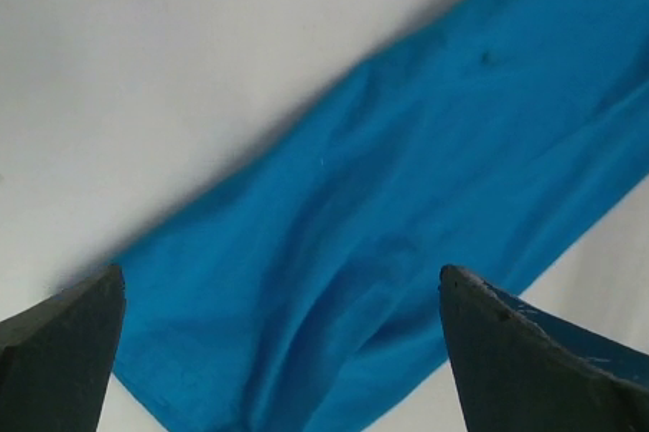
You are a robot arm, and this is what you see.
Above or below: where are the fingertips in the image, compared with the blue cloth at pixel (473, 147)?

below

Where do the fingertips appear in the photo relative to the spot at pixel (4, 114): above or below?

below

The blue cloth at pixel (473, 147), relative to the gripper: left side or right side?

right

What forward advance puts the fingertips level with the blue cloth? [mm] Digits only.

139

